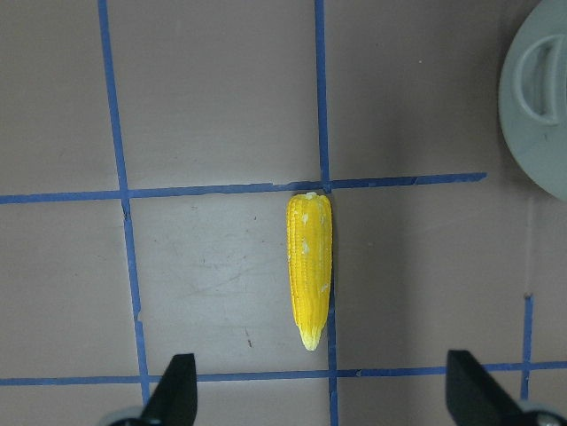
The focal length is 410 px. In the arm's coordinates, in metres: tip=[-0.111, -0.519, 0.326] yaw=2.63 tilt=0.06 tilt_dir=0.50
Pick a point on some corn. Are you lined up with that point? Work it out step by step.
Corn: pixel (310, 224)
Spot straight below the gripper: (305, 228)
Offset right in the image ≈ 0.004 m
Offset up in the image ≈ 0.005 m
Image right, in the arm's axes = (cos(yaw), sin(yaw)) = (cos(2.63), sin(2.63)) = (-0.872, 0.490)
Image up, in the arm's axes = (-sin(yaw), cos(yaw)) = (-0.490, -0.872)
Move = offset right × image right + offset up × image up = 0.004 × (-0.872, 0.490) + 0.005 × (-0.490, -0.872) = (-0.006, -0.002) m
New position = tip + move = (-0.111, -0.519) + (-0.006, -0.002) = (-0.117, -0.521) m
Distance to move = √((-0.006)² + (-0.002)²) = 0.006 m
Lined up (within 0.02 m)? 0.006 < 0.02, so yes
